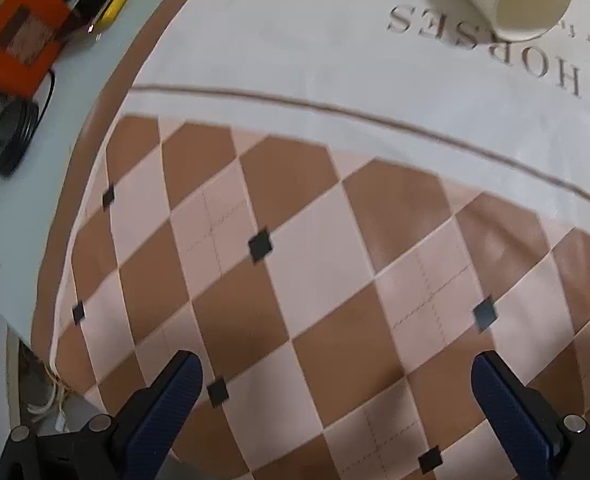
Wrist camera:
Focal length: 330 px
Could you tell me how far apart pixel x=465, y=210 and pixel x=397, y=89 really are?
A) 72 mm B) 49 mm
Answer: A) 72 mm
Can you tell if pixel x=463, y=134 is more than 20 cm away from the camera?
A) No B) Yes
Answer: A) No
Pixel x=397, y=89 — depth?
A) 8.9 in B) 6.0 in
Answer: B) 6.0 in
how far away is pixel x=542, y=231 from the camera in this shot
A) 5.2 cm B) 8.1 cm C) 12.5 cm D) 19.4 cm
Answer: C) 12.5 cm
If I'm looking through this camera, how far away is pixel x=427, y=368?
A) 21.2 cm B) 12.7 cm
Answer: B) 12.7 cm
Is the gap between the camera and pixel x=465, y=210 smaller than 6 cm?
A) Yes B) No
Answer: B) No
